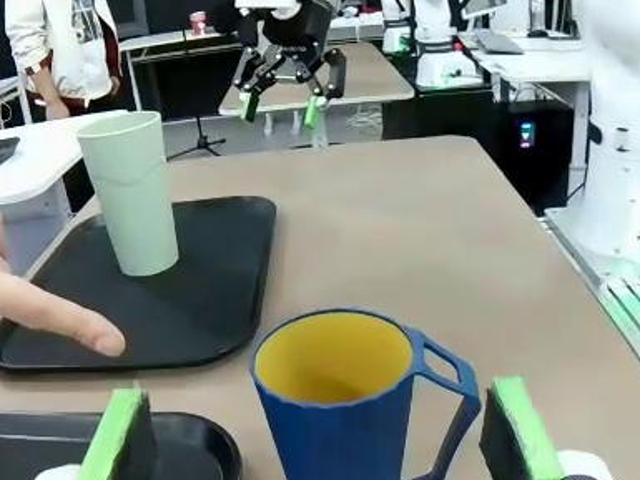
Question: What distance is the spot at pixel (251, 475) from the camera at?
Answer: 0.356 meters

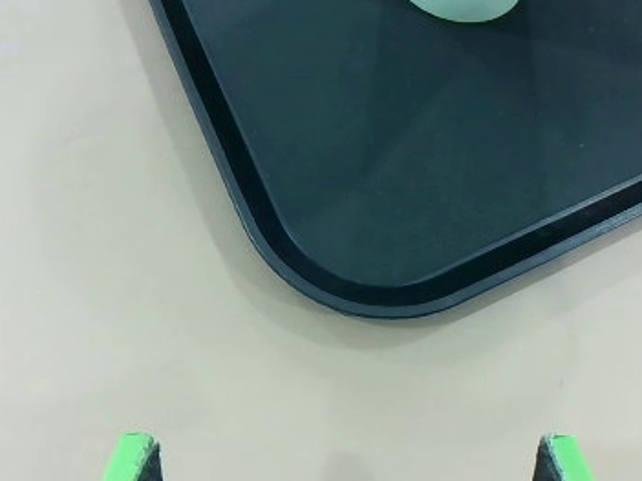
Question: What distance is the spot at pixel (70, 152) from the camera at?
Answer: 0.266 meters

